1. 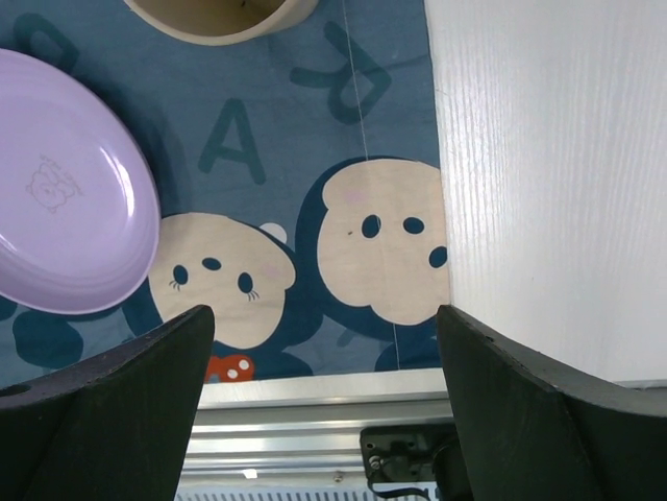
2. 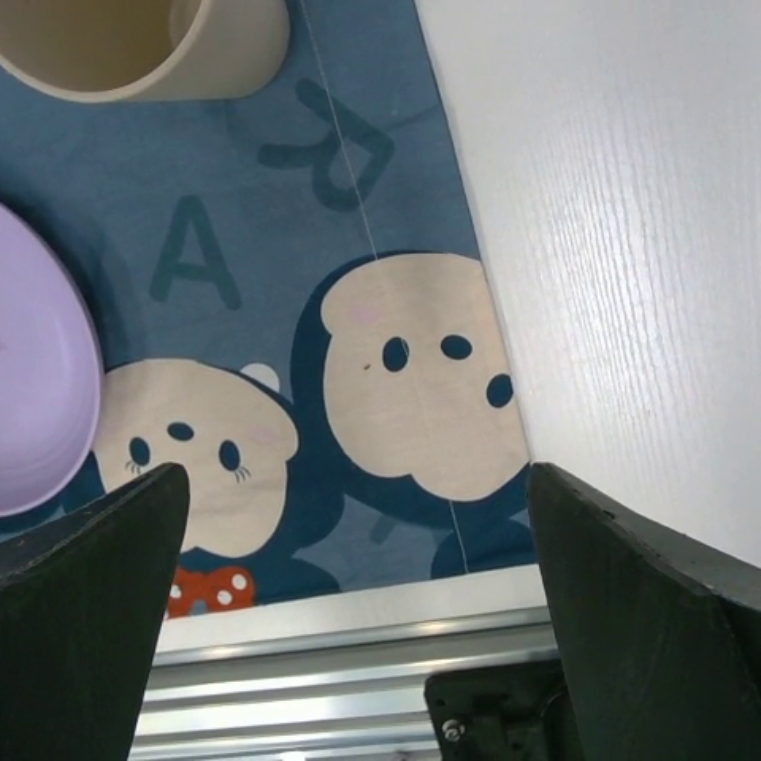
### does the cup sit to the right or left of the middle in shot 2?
left

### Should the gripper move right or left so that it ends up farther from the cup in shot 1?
right

